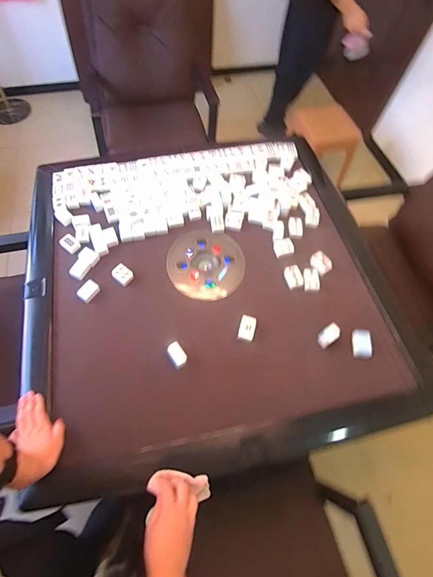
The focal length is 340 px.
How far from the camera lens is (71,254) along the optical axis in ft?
3.035

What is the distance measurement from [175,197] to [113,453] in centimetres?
69.4

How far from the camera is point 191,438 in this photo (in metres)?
0.775

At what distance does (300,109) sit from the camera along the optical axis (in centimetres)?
196.4

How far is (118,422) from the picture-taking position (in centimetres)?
78.5

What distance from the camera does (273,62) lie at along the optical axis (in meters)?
2.333

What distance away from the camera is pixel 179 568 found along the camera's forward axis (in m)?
0.604

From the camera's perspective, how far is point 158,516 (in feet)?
2.145

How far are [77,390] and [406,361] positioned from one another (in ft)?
2.512

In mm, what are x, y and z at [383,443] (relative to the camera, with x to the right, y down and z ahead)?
(609, 560, 1396)

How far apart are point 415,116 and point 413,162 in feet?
0.882

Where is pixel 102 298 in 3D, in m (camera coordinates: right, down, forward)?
(-0.307, 0.023, 0.898)

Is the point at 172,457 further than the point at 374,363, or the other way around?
the point at 374,363

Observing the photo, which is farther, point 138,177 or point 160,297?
point 138,177

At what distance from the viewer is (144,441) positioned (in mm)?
768

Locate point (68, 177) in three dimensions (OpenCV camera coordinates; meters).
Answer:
(-0.480, -0.361, 1.034)

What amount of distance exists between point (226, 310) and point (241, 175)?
471mm

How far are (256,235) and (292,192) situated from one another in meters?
0.208

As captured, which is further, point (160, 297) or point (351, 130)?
point (351, 130)

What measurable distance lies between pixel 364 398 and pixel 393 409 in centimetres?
13.3

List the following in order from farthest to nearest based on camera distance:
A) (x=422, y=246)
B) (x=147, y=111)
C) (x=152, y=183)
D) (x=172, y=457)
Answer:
(x=147, y=111), (x=422, y=246), (x=152, y=183), (x=172, y=457)

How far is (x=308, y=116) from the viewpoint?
6.327 ft

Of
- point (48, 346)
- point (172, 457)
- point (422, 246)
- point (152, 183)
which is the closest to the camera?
point (172, 457)
